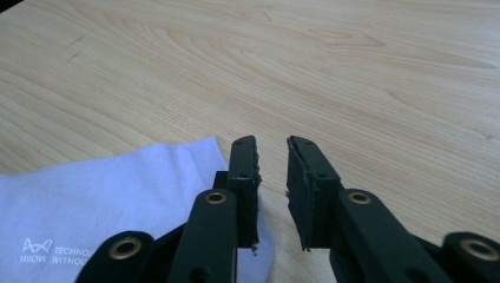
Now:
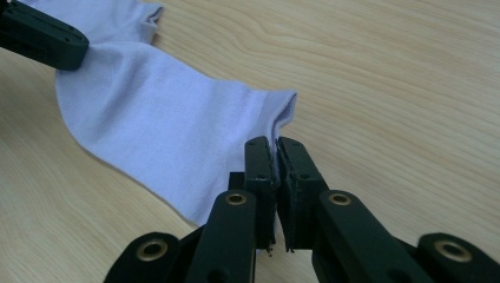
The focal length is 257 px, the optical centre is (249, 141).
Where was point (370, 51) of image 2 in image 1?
out of view
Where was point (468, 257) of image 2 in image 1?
on the gripper
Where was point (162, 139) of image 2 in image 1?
out of view
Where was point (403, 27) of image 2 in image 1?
out of view
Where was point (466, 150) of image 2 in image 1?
out of view
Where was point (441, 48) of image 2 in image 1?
out of view
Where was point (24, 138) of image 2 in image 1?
out of view
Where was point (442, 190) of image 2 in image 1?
out of view
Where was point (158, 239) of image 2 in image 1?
on the gripper
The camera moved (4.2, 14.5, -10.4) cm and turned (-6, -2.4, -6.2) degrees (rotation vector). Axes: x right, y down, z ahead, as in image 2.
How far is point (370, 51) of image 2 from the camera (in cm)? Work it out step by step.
Same point in image 1: out of view, so can't triangulate
Depth: about 20.0 cm
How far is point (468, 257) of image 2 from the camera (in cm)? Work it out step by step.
Same point in image 1: it moves with the camera, so can't triangulate
Depth: about 5.3 cm
